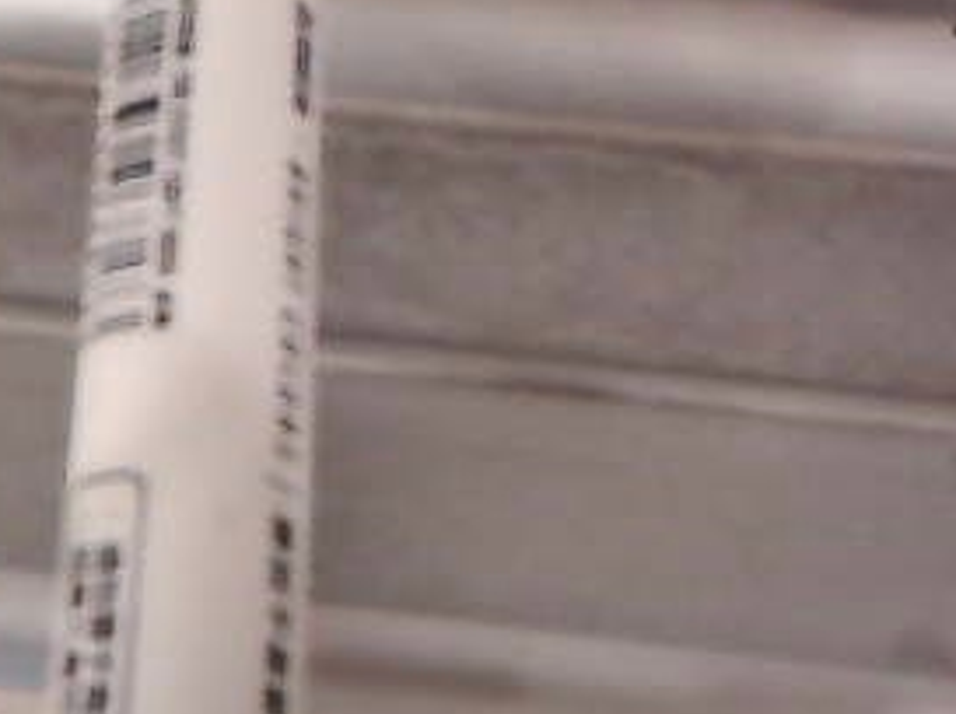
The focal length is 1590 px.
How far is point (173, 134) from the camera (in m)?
0.099
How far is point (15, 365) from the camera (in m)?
0.122
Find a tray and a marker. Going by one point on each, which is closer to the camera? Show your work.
Tray: at (849, 316), depth: about 12.5 cm
Marker: at (187, 495), depth: about 9.1 cm
Comparison: 9.1 < 12.5
Closer to the camera: marker
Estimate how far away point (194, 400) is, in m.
0.093
